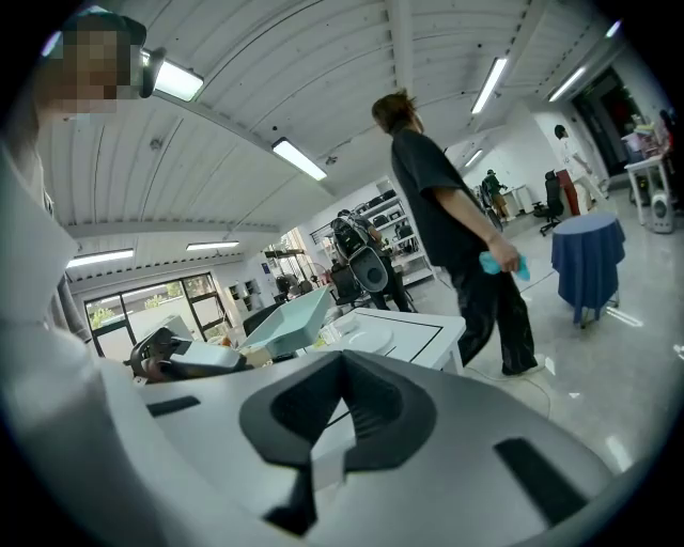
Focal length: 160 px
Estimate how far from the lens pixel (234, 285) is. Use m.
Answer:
~4.07 m
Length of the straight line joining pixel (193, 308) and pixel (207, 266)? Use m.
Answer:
~1.23 m
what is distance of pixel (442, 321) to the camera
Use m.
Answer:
~0.38 m
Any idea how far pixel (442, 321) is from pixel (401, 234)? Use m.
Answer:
~2.98 m
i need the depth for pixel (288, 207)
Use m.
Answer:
~3.60 m
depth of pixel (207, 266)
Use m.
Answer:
~3.87 m
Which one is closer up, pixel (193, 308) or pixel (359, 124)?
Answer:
pixel (359, 124)
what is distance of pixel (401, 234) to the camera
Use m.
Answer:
~3.07 m
